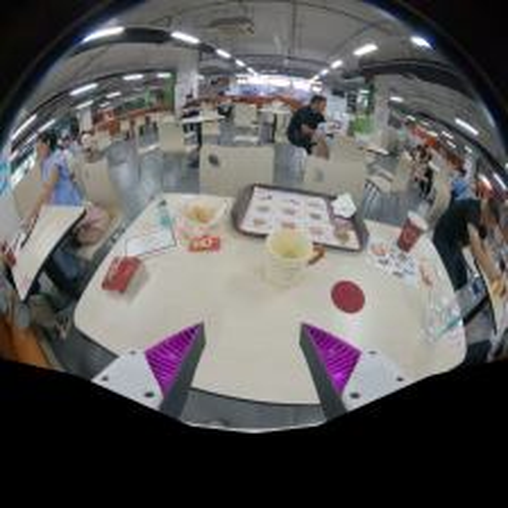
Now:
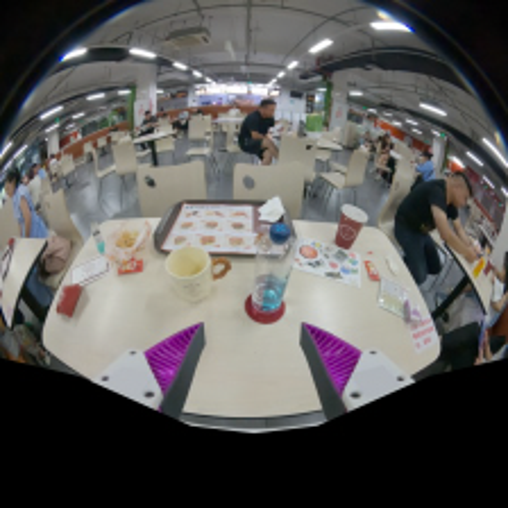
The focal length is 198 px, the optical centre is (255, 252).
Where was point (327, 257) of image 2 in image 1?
[393, 257]
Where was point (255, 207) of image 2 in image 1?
[327, 200]
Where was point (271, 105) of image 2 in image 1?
[322, 101]
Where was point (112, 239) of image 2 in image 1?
[183, 212]
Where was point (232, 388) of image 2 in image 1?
hidden
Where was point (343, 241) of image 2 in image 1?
[405, 245]
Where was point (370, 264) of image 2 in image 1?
[424, 269]
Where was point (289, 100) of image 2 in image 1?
[330, 98]
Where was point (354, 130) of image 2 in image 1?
[395, 136]
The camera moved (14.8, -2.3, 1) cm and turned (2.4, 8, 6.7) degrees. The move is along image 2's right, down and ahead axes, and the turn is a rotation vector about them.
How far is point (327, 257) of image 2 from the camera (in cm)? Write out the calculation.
Same point in image 1: (393, 257)
Lens distortion: too large to triangulate
Estimated depth ≈ 57.0 cm
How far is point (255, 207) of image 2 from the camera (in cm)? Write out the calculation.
Same point in image 1: (327, 200)
Lens distortion: too large to triangulate
Estimated depth ≈ 72.7 cm
